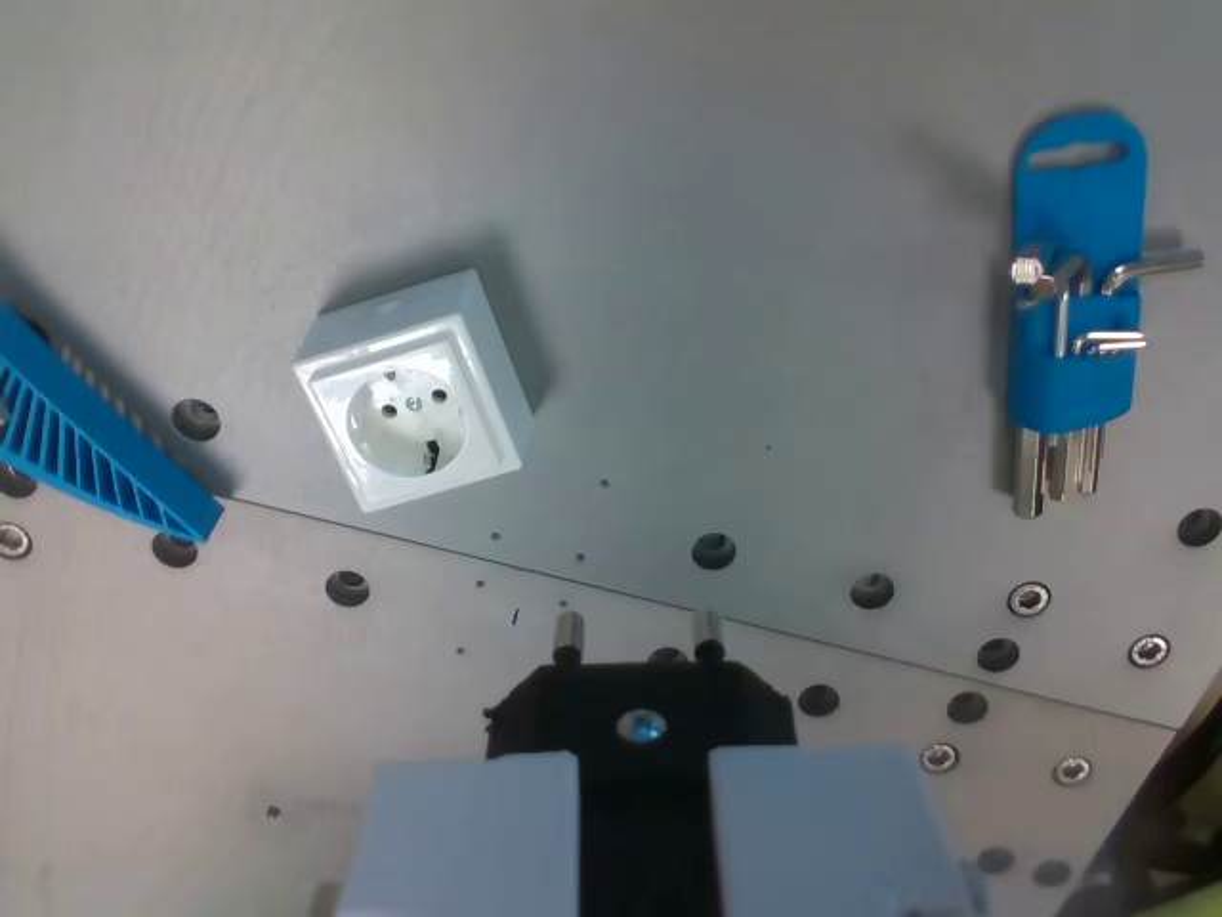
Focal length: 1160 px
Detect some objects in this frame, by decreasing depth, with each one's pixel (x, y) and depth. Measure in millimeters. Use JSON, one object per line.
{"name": "white power socket", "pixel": [417, 392], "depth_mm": 404}
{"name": "blue hex key set", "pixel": [1079, 260], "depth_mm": 391}

